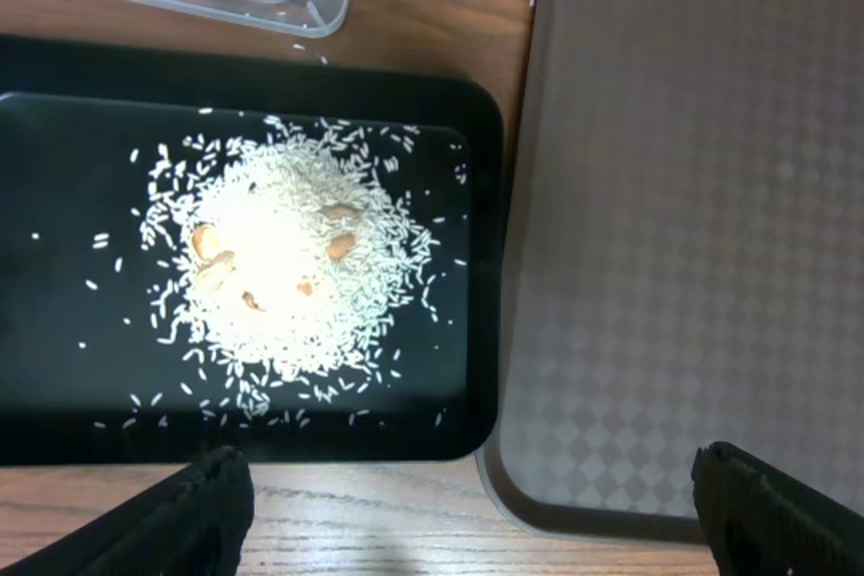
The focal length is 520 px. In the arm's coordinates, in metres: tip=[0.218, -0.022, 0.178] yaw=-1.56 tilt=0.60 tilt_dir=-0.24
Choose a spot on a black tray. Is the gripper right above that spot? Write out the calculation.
Black tray: at (61, 104)
Where the gripper would land: (407, 393)
Error right in the image ≈ -0.180 m
Error up in the image ≈ 0.145 m
Image right, in the arm's axes = (cos(yaw), sin(yaw)) = (cos(-1.56), sin(-1.56)) = (0.011, -1.000)
Image up, in the arm's axes = (-sin(yaw), cos(yaw)) = (1.000, 0.011)
Move = error right × image right + error up × image up = -0.180 × (0.011, -1.000) + 0.145 × (1.000, 0.011) = (0.143, 0.182) m
Target = tip + move = (0.218, -0.022) + (0.143, 0.182) = (0.361, 0.160) m
Length of the move = √(0.143² + 0.182²) = 0.231 m
Lined up (within 0.02 m)? 0.231 ≥ 0.02, so no
